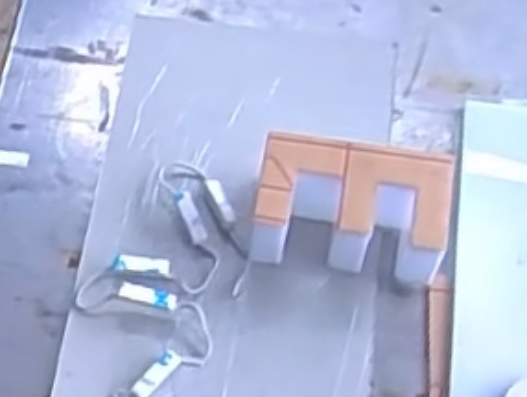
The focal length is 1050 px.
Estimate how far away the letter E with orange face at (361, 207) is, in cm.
47.7
